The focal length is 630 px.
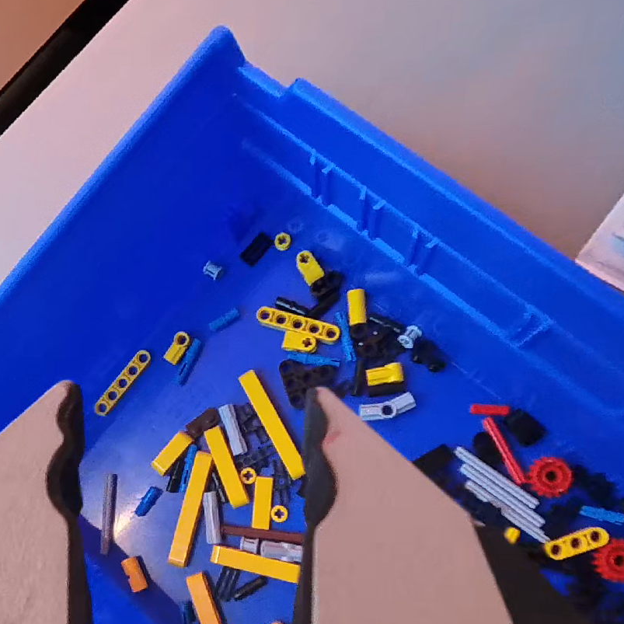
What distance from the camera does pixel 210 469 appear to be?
282 mm

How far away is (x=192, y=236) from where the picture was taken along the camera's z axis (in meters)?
0.290

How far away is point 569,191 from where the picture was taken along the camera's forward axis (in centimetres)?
32.4

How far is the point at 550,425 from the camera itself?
0.279 metres

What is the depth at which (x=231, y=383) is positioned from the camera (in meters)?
0.300

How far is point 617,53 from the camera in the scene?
342 millimetres

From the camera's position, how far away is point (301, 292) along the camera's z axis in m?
0.312

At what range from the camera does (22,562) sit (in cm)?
7.4

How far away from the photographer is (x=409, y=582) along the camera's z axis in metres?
0.080
